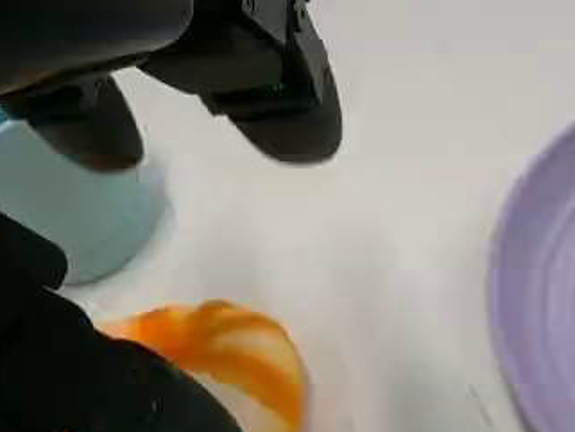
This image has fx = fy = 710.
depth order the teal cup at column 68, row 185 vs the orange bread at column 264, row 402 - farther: teal cup
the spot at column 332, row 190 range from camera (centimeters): 32.4
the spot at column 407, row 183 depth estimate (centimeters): 31.4
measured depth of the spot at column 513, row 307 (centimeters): 24.7
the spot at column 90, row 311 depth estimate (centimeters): 32.2
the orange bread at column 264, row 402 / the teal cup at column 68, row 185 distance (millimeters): 126
